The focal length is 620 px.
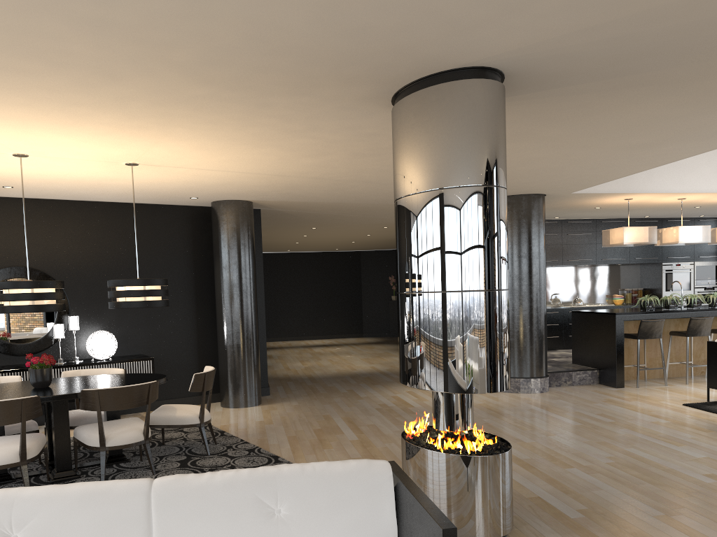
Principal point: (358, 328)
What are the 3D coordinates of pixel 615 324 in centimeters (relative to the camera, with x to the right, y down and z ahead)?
(361, -4, 870)

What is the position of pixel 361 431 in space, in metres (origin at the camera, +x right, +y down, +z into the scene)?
(0.03, 1.11, 6.63)

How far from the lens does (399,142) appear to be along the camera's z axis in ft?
12.6

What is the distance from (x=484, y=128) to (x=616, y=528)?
2.53 meters

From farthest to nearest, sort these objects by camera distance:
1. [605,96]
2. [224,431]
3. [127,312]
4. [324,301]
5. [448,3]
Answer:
1. [324,301]
2. [127,312]
3. [224,431]
4. [605,96]
5. [448,3]

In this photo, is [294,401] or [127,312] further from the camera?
[294,401]

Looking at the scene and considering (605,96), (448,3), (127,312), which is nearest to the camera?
(448,3)

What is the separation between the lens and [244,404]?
8.20 metres

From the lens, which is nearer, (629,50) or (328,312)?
(629,50)

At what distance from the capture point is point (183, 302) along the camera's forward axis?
840 centimetres

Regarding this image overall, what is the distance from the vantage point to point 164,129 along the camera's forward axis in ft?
14.9

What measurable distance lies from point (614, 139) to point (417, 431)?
3162mm

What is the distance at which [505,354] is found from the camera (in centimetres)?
361

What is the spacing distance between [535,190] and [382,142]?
3632 millimetres

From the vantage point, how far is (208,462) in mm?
5528

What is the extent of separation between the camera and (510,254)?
851 cm

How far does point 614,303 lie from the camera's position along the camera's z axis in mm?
12746

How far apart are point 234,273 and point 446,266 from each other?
5.00 metres

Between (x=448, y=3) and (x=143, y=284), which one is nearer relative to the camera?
(x=448, y=3)

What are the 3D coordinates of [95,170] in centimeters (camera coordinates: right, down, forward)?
(-252, -150, 592)

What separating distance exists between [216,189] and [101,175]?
1.39 m

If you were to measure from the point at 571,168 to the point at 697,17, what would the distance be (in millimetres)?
3770

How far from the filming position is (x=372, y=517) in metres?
2.50
